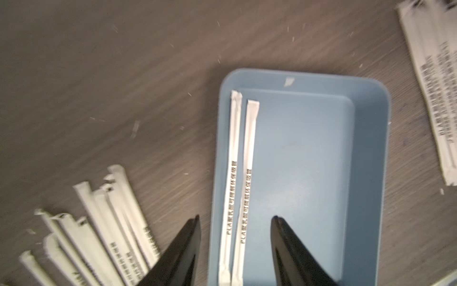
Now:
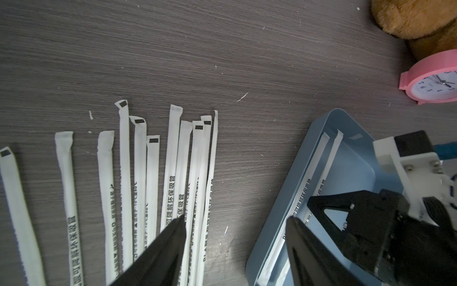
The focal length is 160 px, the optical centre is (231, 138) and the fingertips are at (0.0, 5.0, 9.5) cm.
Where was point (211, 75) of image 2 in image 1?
[94, 130]
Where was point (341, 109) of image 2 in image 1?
[237, 72]
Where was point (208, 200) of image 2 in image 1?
[150, 246]
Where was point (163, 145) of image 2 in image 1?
[92, 221]
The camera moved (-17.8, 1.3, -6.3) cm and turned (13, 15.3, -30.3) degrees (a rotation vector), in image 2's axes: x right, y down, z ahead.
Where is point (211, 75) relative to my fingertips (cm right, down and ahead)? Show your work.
In image 1: (94, 130)
Lens distortion: small
Corrected for the turn = (94, 130) rotated by (-13, -15.3, 30.3) degrees = (30, 68)
Parallax in x = 30 - 211 = -181 px
Pixels from centre = 30 - 231 = -201 px
Depth = (focal length * move right - pixels from centre * move ahead) / parallax = (160 * (-17.8) - (-201) * (-6.3)) / (-181) = (-2848 - 1266.3) / (-181) = -4114.3 / (-181) = 22.7 cm
Right of the camera ~ -2.9 cm
Down from the camera ~ -8.4 cm
From the fingertips = (right, down, depth) - fingertips = (-2.9, -8.4, 22.7) - (0.0, 5.0, 9.5) = (-2.9, -13.4, 13.2) cm
Between the fingers? no
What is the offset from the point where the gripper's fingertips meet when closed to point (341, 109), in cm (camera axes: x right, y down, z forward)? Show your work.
In image 1: (237, 72)
Lens distortion: small
Corrected for the turn = (237, 72) rotated by (-13, -15.3, 30.3) degrees = (218, 110)
Parallax in x = 218 - 341 = -123 px
Pixels from centre = 218 - 231 = -13 px
Depth = (focal length * move right - pixels from centre * move ahead) / parallax = (160 * (-17.8) - (-13) * (-6.3)) / (-123) = (-2848 - 81.9) / (-123) = -2929.9 / (-123) = 23.8 cm
Right of the camera ~ 16.4 cm
Down from the camera ~ -4.0 cm
From the fingertips = (right, down, depth) - fingertips = (16.4, -4.0, 23.8) - (0.0, 5.0, 9.5) = (16.4, -9.0, 14.3) cm
Between the fingers? no
